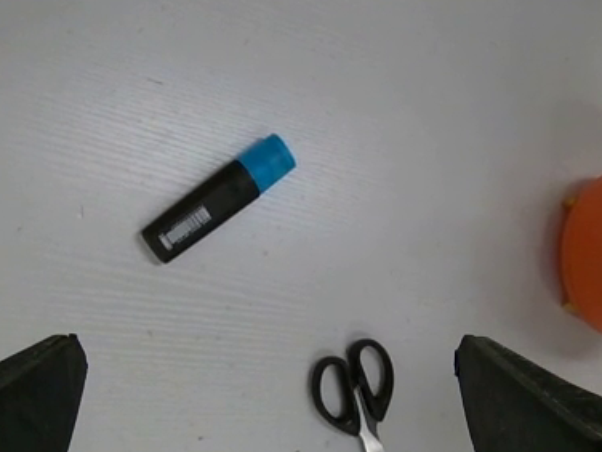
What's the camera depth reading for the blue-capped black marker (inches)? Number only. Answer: 15.2
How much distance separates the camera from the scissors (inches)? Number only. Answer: 17.4
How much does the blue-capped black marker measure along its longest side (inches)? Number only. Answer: 4.2
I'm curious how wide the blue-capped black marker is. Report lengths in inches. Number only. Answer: 1.0
